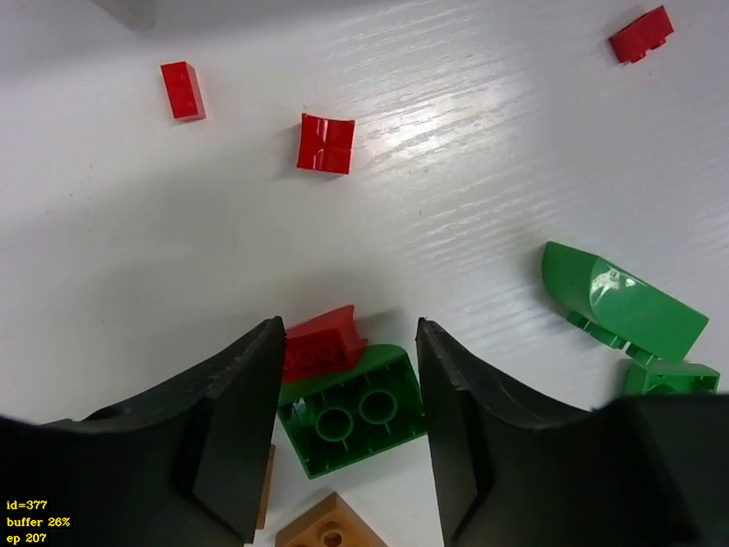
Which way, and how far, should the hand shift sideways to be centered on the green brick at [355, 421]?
right 0.2 cm
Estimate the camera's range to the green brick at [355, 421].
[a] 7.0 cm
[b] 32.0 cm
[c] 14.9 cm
c
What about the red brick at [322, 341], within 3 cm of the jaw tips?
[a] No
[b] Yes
b
